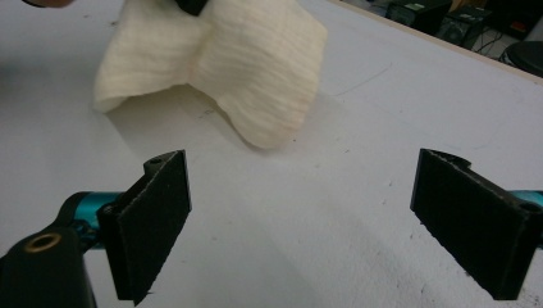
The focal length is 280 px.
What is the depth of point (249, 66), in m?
0.202
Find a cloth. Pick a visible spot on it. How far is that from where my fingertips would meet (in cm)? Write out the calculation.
Where the fingertips would meet: pixel (293, 169), depth ≈ 11.2 cm
Cloth: pixel (256, 56), depth ≈ 19.7 cm
Forward = object depth - fingertip depth = 19.7 - 11.2 = 8.5 cm
Right of the fingertips ≈ -1.9 cm
Down from the fingertips ≈ -7.5 cm
Straight-line distance = √(forward² + right² + down²) = √(8.5² + (-1.9)² + (-7.5)²) = 11.5 cm
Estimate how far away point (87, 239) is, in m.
0.065
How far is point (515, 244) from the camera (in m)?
0.064
